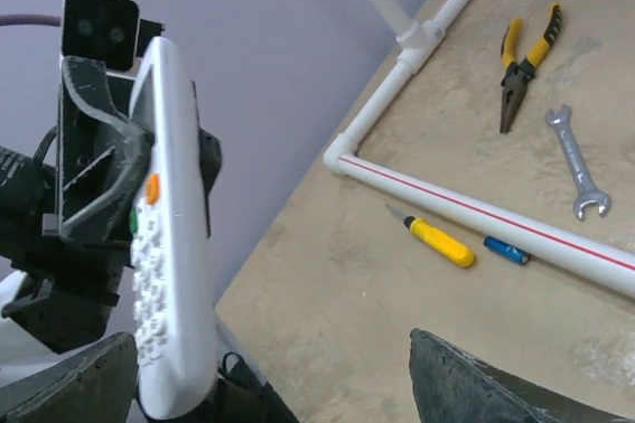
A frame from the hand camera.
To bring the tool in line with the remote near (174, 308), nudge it left.
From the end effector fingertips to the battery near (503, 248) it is 312 mm.
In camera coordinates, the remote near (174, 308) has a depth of 155 mm.
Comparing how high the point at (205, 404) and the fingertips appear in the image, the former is lower.
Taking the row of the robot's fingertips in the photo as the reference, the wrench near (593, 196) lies above it.
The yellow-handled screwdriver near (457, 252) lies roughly 321 mm from the fingertips.
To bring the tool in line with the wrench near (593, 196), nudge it right.
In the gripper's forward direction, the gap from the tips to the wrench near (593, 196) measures 202 mm.
